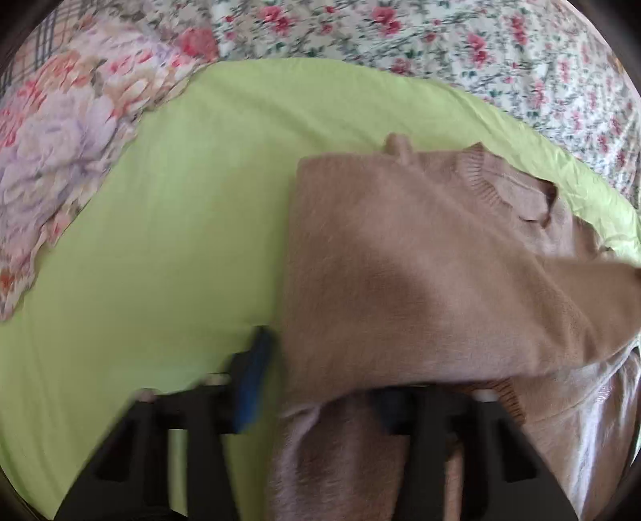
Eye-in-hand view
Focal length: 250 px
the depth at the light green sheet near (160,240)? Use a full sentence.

Measured from the camera, the light green sheet near (160,240) is 14.8 centimetres away.

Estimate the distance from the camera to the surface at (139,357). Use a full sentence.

From the viewpoint of this photo, the surface at (139,357) is 11.1 centimetres away.

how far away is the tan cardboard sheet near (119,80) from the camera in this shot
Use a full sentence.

I can't find the tan cardboard sheet in this picture.

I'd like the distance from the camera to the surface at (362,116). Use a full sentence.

The distance between the lens and the surface at (362,116) is 21.2 centimetres.

